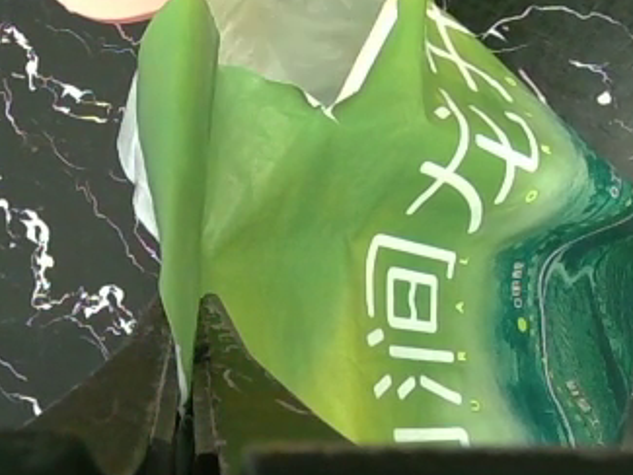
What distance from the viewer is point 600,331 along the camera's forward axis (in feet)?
0.907

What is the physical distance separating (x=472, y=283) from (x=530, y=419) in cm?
4.4

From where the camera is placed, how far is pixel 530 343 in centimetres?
24.6

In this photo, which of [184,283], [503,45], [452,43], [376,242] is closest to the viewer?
[184,283]

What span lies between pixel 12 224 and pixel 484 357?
357 millimetres

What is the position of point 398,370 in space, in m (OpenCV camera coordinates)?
(0.020, 0.033, 0.196)

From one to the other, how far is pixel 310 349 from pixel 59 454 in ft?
0.450

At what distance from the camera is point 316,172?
169 millimetres

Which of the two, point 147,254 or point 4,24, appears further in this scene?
point 4,24

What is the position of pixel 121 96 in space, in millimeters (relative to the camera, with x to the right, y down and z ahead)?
(-119, -87, 452)

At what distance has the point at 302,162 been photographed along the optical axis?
0.537 feet

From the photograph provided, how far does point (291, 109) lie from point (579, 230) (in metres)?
0.133

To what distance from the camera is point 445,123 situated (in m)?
0.190

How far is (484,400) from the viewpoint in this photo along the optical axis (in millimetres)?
221

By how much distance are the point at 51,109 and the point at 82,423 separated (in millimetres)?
429

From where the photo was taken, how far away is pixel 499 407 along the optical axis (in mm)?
225

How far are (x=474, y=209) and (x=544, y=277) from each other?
0.058 m

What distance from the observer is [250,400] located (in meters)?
0.091

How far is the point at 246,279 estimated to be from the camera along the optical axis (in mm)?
154

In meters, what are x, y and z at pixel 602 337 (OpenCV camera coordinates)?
(0.096, 0.034, 0.276)

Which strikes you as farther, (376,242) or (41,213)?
(41,213)

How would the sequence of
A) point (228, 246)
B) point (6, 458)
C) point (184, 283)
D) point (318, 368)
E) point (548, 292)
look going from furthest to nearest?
point (548, 292), point (318, 368), point (228, 246), point (184, 283), point (6, 458)

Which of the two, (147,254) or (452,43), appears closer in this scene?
(452,43)
